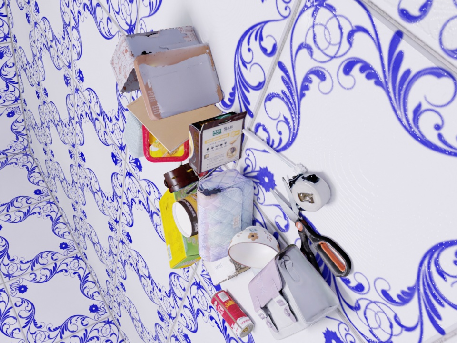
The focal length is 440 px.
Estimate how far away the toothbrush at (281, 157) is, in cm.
85.5
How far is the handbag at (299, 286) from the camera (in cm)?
88.7
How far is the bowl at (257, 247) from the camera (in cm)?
95.5
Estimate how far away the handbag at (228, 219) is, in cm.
97.6
